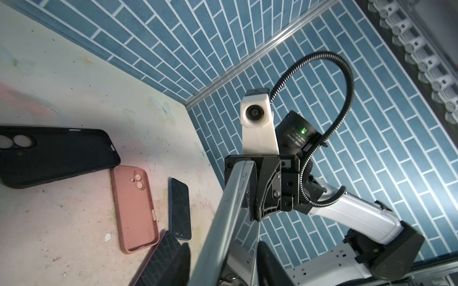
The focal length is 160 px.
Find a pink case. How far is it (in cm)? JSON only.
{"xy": [133, 210], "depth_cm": 30.7}
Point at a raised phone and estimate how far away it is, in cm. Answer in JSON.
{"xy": [231, 205], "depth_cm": 9.7}
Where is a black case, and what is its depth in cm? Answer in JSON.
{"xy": [62, 158], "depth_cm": 23.8}
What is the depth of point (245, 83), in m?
0.791
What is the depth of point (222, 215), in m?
0.094
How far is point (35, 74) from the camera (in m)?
0.262
